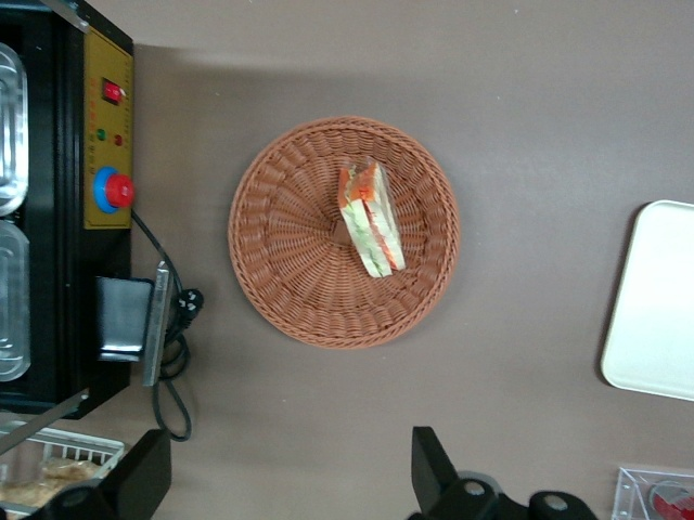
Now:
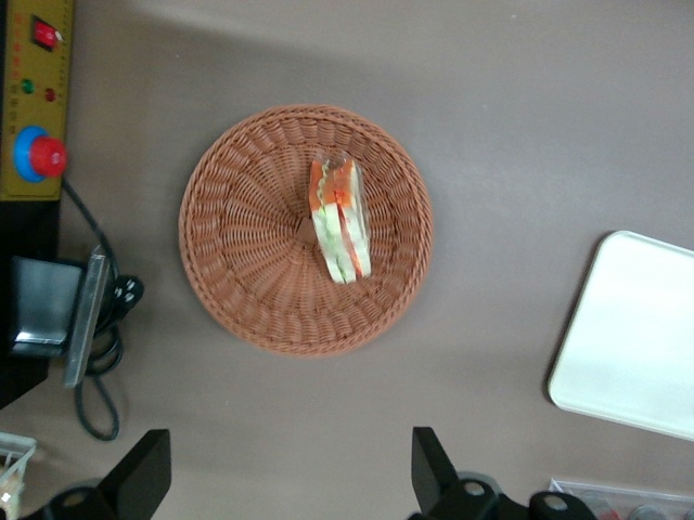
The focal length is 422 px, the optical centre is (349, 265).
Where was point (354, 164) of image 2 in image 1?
[378, 166]
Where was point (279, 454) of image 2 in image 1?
[336, 448]
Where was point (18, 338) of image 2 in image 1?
[104, 347]
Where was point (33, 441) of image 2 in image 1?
[120, 443]
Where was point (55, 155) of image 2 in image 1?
[125, 189]
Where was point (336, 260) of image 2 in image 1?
[370, 255]
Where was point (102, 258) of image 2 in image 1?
[166, 272]
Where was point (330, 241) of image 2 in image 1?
[361, 236]
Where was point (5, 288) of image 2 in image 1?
[93, 304]
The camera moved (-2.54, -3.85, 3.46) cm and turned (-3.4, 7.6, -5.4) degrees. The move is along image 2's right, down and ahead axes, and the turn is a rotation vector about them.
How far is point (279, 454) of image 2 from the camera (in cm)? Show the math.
Match in image 1: (336, 448)
Lens distortion: small
Without the rotation = (336, 448) rotated by (3.4, -7.6, 5.4) degrees = (264, 417)
Shift in y = 417 − 454 = -37 px
Pixels from centre = 417 − 265 = 152 px
Depth = (focal length × move down − pixels from centre × move ahead) ÷ shift = (422 × (-3.85) − 152 × 3.46) ÷ (-37) = (-1624.7 − 525.92) ÷ (-37) = -2150.62 ÷ (-37) = 58.1 cm
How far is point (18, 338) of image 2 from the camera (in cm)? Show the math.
Match in image 1: (104, 347)
Lens distortion: small
Without the rotation = (104, 347) rotated by (3.4, -7.6, 5.4) degrees = (19, 300)
Shift in y = 300 − 338 = -38 px
Pixels from centre = 300 − 265 = 35 px
Depth = (focal length × move down − pixels from centre × move ahead) ÷ shift = (422 × (-3.85) − 35 × 3.46) ÷ (-38) = (-1624.7 − 121.1) ÷ (-38) = -1745.8 ÷ (-38) = 45.9 cm
